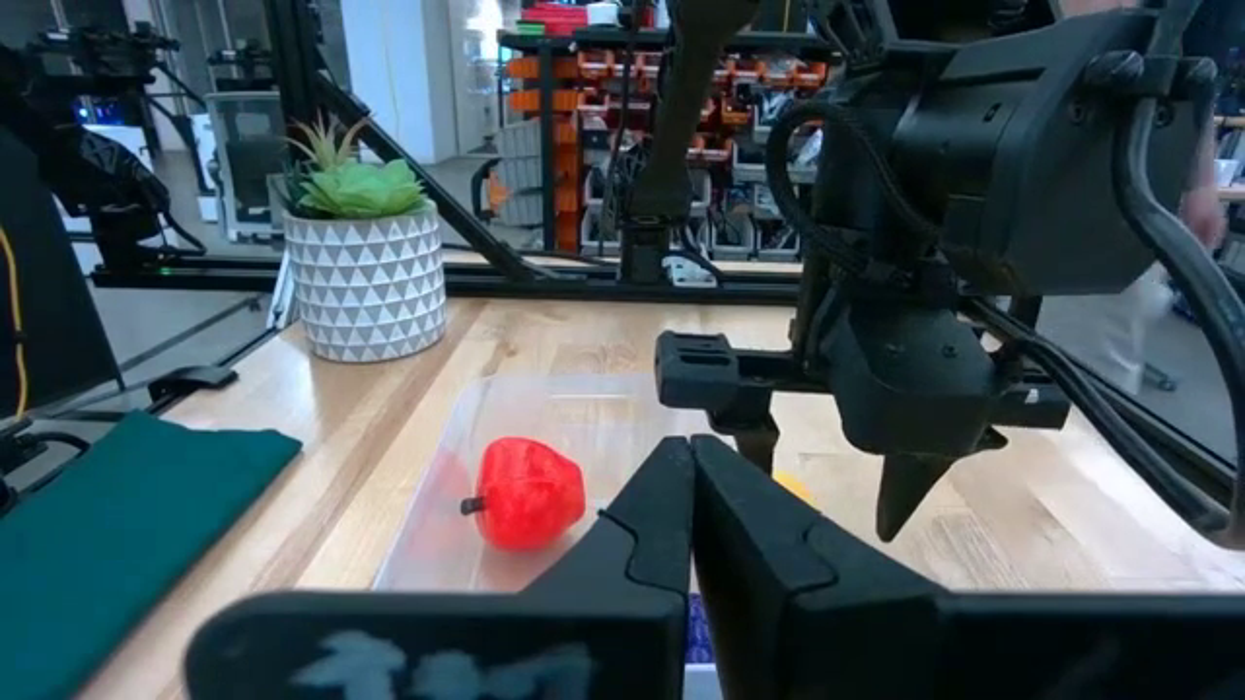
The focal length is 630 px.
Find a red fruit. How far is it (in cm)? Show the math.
Position in the image: (526, 504)
Edge pixels: (501, 547), (550, 450)
Apparent span = √((550 - 501)² + (547 - 450)²) = 109 px
Physical span ≈ 5.7 cm
Distance from the camera = focal length × physical span / apparent span = 630 × 5.7 / 109 = 32.9 cm
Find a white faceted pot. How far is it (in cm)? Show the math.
Position in the image: (364, 263)
Edge pixels: (296, 290), (442, 280)
Apparent span = √((442 - 296)² + (290 - 280)²) = 146 px
Physical span ≈ 12.4 cm
Distance from the camera = focal length × physical span / apparent span = 630 × 12.4 / 146 = 53.5 cm
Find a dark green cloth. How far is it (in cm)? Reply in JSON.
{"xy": [109, 533], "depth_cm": 33.0}
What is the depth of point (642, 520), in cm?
7.2
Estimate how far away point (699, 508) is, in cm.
8.5
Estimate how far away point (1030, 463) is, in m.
0.438
